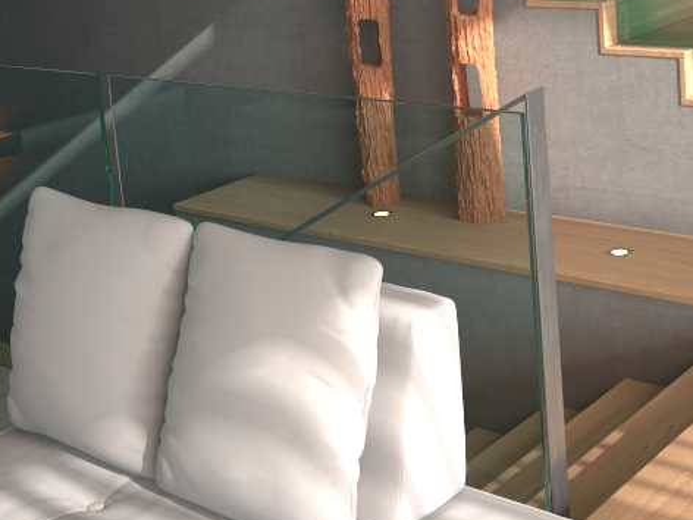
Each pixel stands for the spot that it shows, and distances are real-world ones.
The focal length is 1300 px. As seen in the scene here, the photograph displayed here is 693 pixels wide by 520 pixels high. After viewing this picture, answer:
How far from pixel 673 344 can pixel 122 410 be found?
2.33 meters

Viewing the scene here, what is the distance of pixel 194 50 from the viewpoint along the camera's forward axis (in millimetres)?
6274

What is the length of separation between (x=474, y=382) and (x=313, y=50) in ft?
10.1

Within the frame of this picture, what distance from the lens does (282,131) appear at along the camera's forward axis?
10.2 ft

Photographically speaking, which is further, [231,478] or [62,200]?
[62,200]

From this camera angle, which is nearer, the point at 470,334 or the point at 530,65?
the point at 470,334

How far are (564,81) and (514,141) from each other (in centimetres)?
236

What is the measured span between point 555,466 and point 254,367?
1102 millimetres

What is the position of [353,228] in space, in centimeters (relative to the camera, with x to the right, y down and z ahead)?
(2, -7, 306)

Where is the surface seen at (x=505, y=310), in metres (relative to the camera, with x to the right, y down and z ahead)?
(0.34, 0.11, 2.83)

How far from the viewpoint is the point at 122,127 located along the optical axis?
3511 mm

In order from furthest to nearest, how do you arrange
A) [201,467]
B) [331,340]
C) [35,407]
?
[35,407]
[201,467]
[331,340]

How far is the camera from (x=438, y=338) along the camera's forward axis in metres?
2.34

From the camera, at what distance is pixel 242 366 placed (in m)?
2.31

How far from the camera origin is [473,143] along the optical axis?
2747mm

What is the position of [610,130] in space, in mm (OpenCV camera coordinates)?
(999, -486, 4883)

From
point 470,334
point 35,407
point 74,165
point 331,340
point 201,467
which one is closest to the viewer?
point 331,340

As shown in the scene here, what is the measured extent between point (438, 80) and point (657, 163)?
102 centimetres

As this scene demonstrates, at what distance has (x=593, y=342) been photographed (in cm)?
456

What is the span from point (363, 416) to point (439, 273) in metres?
0.72

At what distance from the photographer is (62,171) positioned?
3749 mm

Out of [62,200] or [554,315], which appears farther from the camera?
[554,315]

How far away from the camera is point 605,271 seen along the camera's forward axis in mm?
4545
